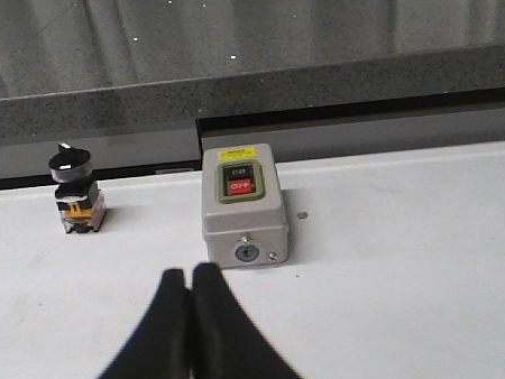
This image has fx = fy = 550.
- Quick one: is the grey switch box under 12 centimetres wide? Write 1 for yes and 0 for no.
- 1
